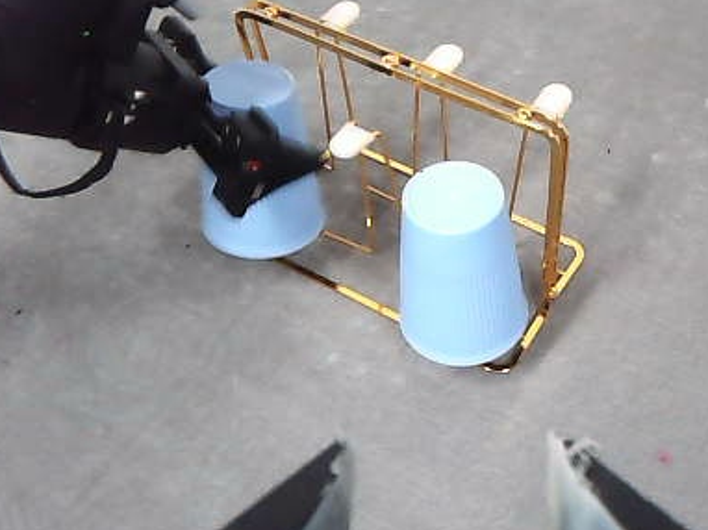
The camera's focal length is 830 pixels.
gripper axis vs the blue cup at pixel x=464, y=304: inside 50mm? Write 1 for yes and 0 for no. 0
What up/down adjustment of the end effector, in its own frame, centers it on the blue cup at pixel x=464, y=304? down: 102mm
